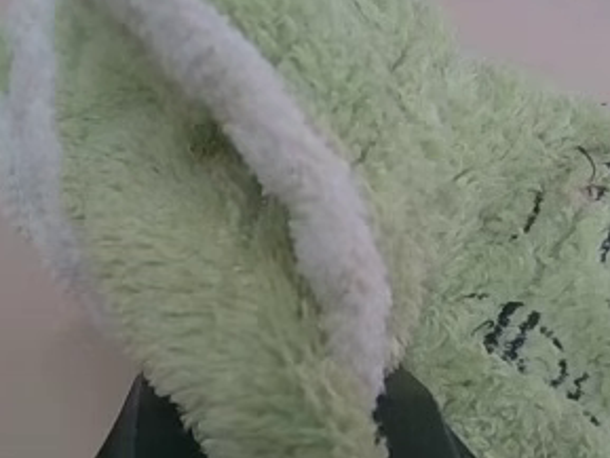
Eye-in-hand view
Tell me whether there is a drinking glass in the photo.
No, there is no drinking glass in view.
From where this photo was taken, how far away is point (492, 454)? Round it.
9 cm.
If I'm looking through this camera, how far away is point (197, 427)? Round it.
6 cm.
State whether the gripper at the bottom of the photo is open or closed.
The gripper's dark fingers are apart, so it is open, with fabric between them.
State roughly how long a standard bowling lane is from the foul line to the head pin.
A standard bowling lane is about 18 metres (60 feet) from the foul line to the head pin.
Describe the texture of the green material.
Fluffy, with a soft pile
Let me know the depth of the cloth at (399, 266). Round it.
8 cm.
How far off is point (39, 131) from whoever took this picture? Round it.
8 cm.
